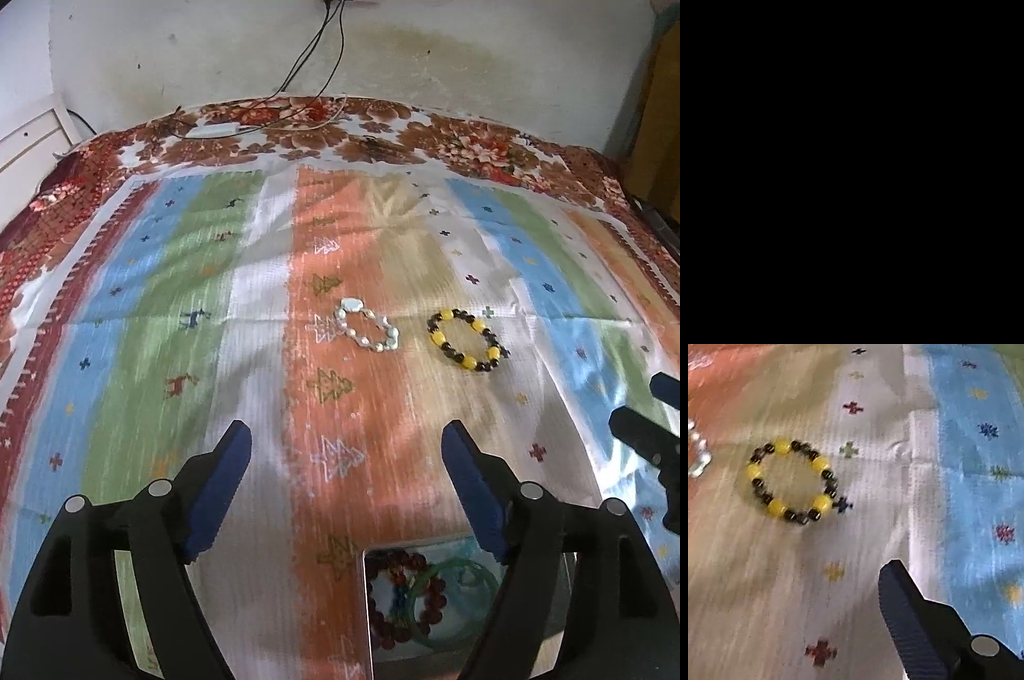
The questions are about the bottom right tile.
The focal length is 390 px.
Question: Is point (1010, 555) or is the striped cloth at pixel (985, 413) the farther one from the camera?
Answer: The striped cloth at pixel (985, 413)

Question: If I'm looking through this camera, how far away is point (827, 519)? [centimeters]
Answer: 29.9cm

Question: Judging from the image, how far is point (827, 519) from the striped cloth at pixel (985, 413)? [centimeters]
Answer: 21.6cm

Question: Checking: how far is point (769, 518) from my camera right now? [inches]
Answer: 11.6in

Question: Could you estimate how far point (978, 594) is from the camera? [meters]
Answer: 0.278m

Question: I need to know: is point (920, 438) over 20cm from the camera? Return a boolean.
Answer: True

